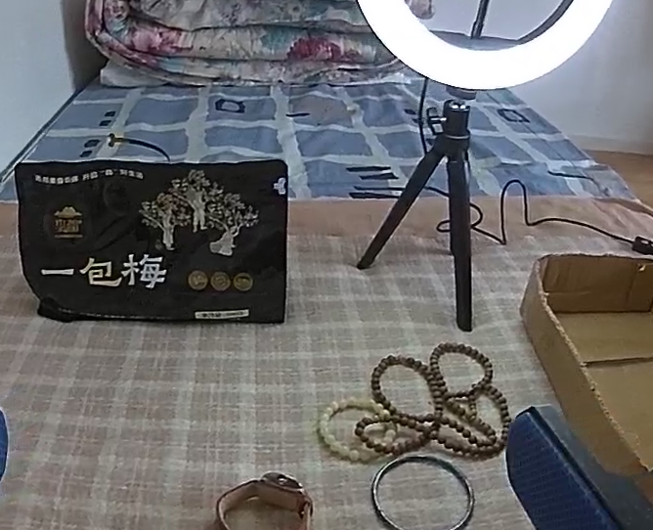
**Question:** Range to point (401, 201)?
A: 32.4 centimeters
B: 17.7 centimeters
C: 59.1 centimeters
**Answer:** C: 59.1 centimeters

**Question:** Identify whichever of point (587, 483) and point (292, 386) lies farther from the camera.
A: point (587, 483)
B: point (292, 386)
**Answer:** B: point (292, 386)

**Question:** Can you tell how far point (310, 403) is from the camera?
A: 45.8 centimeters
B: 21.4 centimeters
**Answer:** A: 45.8 centimeters

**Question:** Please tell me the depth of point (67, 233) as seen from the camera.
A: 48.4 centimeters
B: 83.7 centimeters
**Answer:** A: 48.4 centimeters

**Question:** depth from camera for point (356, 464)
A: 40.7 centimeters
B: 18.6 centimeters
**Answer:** A: 40.7 centimeters

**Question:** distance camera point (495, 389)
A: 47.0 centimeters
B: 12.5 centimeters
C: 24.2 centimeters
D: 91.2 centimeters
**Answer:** A: 47.0 centimeters

